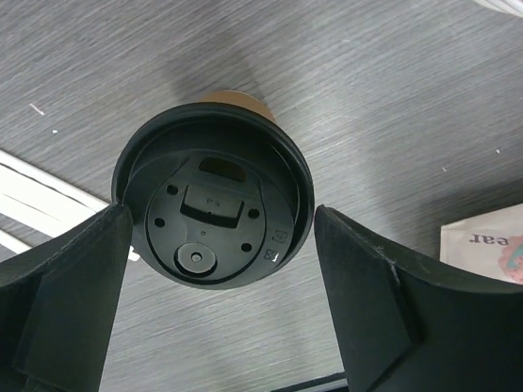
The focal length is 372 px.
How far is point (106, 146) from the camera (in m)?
0.25
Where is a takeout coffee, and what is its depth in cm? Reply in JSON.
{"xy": [212, 161], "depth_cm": 14.1}
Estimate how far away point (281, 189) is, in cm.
14.1
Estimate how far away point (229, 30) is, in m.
0.22
